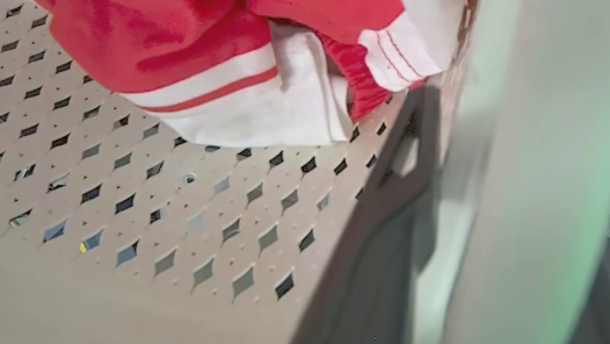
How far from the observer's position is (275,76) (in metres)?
0.199

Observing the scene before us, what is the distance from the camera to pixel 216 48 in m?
0.197

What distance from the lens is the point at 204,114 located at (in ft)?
0.687

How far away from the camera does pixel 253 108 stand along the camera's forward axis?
0.675 ft

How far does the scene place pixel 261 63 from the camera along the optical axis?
0.197 m
